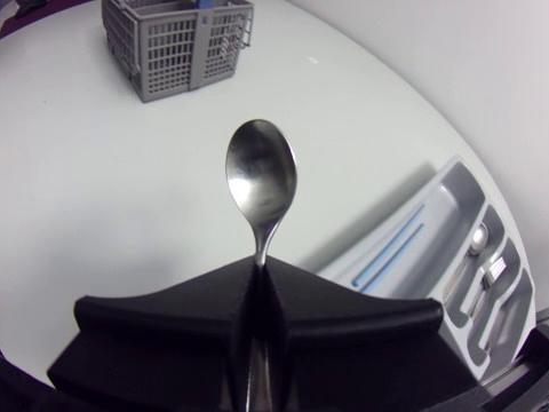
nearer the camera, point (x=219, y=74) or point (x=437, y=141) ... Point (x=219, y=74)
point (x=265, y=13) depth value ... 0.537 m
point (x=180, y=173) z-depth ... 0.245 m
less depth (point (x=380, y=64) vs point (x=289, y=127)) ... Point (x=289, y=127)
